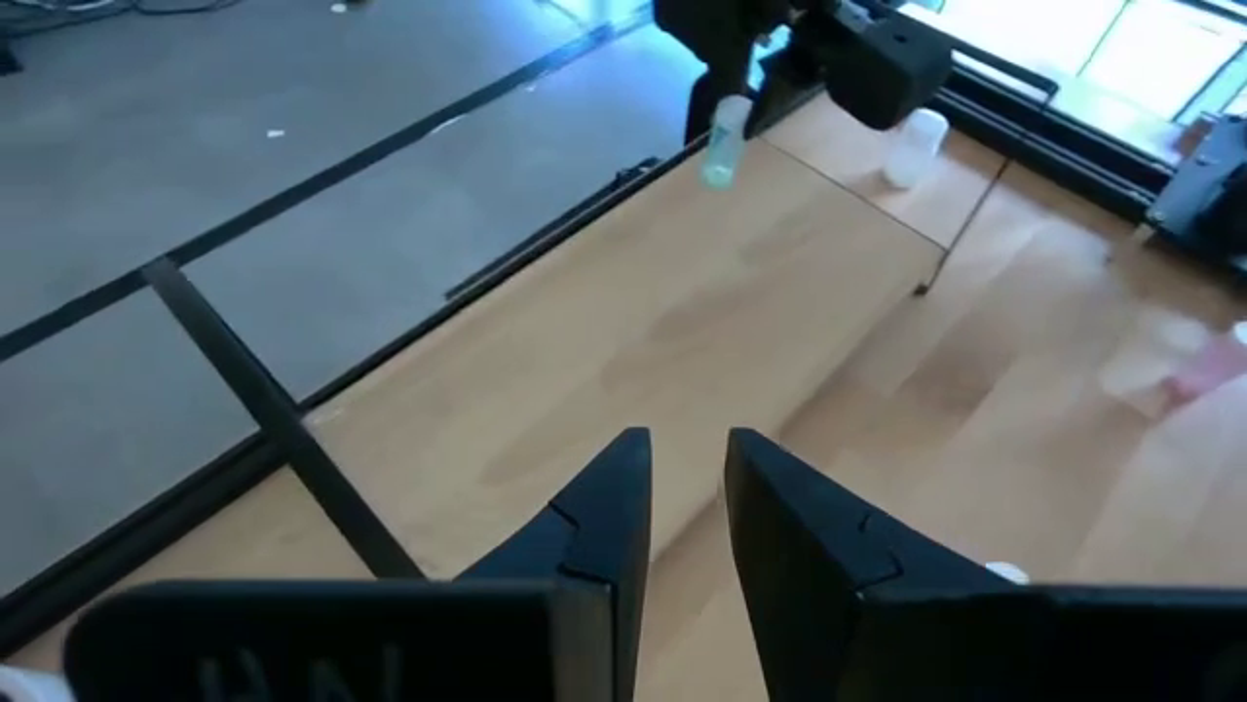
With the least rotation, the arm should get the small pink bottle at pixel [1214, 367] off the edge of the image. Should the camera yaw right or left?
Left.
A cursor meant for the white bottle at pixel [920, 135] was placed on the small pink bottle at pixel [1214, 367] by mistake. Which direction, as seen in this photo, corrects it: left or right?
Left.
